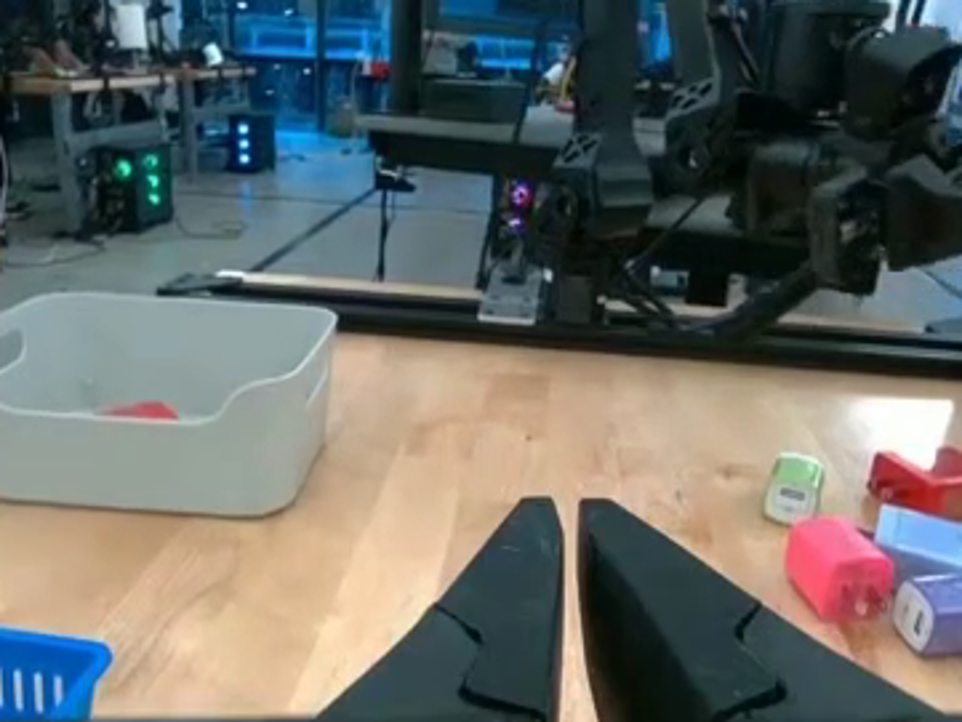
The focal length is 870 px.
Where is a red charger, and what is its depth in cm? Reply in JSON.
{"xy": [835, 563], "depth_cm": 41.8}
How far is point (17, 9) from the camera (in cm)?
335.8
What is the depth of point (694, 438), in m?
0.630
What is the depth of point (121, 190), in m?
3.766
